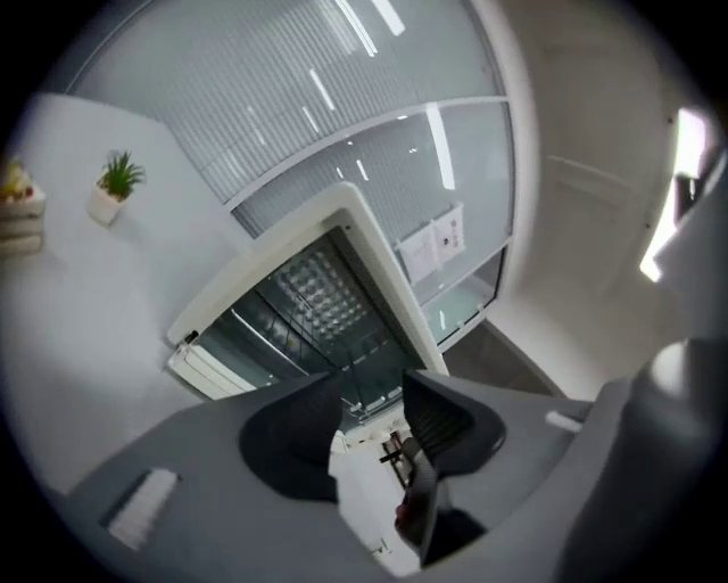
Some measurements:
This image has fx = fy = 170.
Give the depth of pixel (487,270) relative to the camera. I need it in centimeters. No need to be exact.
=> 148
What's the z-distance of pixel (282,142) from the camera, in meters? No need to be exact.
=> 0.42
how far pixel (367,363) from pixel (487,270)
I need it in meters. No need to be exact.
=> 1.64
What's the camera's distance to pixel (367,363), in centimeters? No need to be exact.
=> 40
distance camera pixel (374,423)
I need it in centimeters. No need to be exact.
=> 27
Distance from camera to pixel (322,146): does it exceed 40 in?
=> nope
